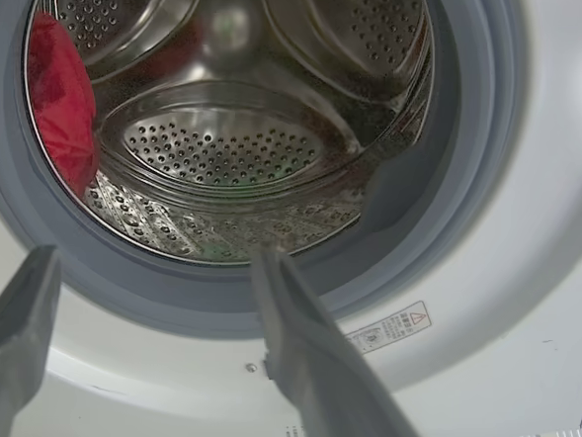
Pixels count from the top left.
nearest pick (the surface at (486, 184), the surface at (291, 81)):
The surface at (486, 184).
nearest pick (the surface at (283, 137), the surface at (396, 247)):
The surface at (396, 247).
nearest pick (the surface at (454, 143), the surface at (81, 401)):
The surface at (454, 143).
the surface at (579, 320) range from camera:
37.1 cm.
Distance (the surface at (454, 143), the surface at (81, 401)):
35.3 cm.
the surface at (579, 320) to the surface at (283, 137) dist:
45.8 cm.
